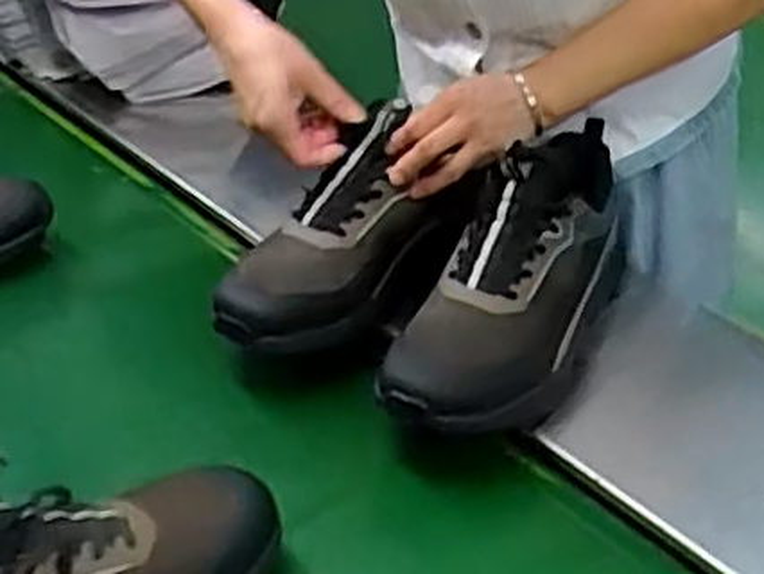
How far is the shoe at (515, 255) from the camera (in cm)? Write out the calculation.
Opposite edges: (603, 119), (432, 428)
Real span across the view ~ 27.6 cm
Span in pixels = sqrt((603 - 432)**2 + (428 - 119)**2) = 353 px
Focal length ~ 1010 px
Depth = focal length * real span / span in pixels = 1010 * 27.6 / 353 = 79.0 cm
